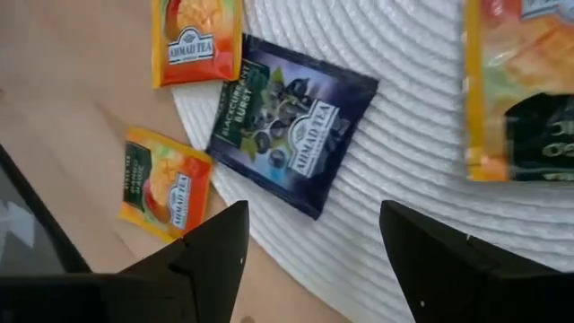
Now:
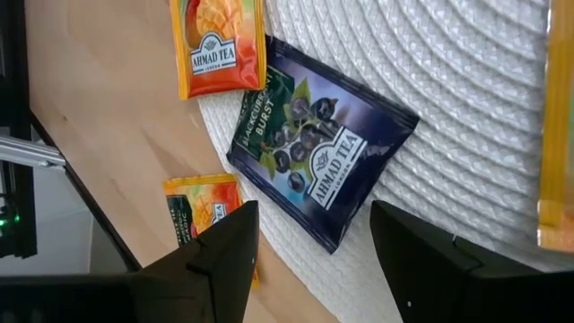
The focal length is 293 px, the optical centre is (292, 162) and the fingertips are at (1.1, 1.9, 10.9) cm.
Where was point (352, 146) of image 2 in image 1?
[326, 114]
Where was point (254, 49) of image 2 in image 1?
[231, 44]
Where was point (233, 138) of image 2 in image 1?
[212, 131]
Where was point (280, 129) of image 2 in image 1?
[258, 113]
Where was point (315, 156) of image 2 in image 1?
[294, 129]
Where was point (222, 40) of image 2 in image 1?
[201, 35]
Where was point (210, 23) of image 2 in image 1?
[190, 19]
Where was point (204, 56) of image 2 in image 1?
[182, 48]
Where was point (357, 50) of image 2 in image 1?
[323, 39]
